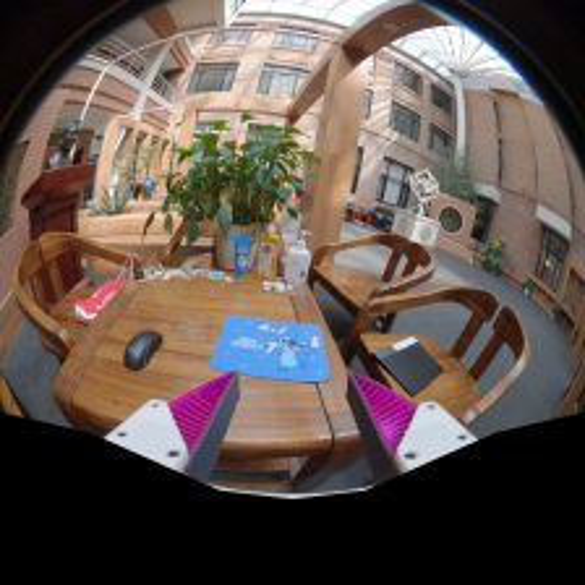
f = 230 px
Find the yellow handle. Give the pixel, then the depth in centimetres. no yellow handle visible
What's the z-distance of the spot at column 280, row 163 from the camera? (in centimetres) around 104.8 cm
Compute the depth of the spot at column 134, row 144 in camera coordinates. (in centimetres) around 388.2 cm
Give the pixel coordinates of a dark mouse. column 142, row 348
